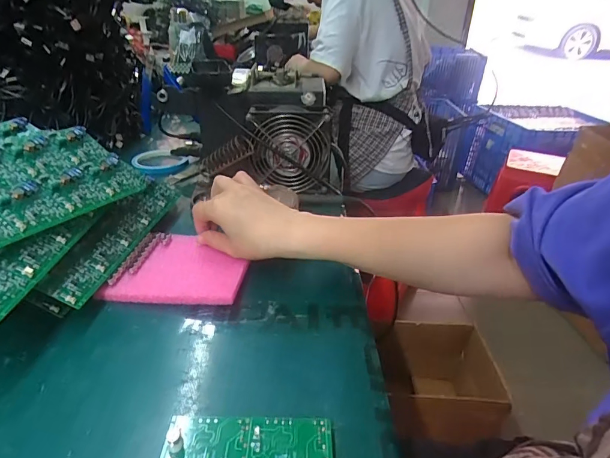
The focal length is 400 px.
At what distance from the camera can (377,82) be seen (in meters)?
1.065

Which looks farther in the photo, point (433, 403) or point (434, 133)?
point (434, 133)

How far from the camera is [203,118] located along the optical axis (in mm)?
596

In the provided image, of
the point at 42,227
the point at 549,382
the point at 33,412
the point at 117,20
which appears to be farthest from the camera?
the point at 549,382

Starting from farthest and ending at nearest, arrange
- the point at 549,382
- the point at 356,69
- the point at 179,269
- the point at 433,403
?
the point at 549,382
the point at 356,69
the point at 433,403
the point at 179,269

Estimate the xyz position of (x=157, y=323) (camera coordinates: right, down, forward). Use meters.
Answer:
(-0.136, 0.087, 0.366)

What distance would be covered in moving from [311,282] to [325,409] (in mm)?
150

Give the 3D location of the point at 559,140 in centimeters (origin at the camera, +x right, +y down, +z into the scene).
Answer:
(121.4, -41.9, 190.2)

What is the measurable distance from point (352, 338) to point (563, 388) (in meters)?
1.206

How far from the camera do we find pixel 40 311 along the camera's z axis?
36.3 centimetres

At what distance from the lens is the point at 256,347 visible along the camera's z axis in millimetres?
347

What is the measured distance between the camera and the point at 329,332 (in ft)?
1.180

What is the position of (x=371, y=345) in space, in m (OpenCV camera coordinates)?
(0.058, 0.103, 0.351)

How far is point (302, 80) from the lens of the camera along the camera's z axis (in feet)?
1.950

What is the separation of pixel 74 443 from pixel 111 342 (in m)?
0.093

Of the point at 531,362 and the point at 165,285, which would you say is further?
the point at 531,362

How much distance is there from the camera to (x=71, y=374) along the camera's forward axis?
0.317 metres

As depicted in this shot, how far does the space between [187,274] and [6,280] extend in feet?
0.485

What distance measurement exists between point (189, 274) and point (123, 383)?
0.406 ft

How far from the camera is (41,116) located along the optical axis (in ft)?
1.973

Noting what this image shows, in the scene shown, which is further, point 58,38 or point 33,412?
point 58,38

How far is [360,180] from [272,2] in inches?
21.11

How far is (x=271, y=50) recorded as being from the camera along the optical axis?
1.283 m
